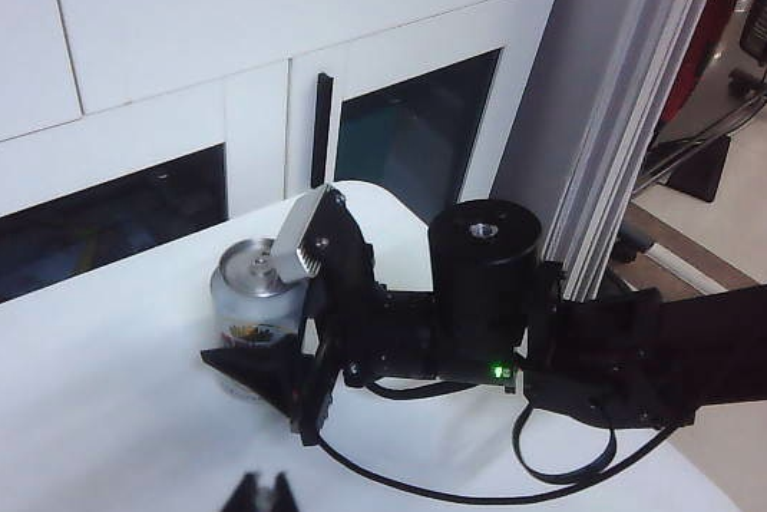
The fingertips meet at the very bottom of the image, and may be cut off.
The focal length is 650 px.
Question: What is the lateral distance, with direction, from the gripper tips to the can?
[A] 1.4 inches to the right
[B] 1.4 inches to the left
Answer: [B]

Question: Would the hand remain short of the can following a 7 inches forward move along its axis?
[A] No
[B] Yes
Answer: [B]

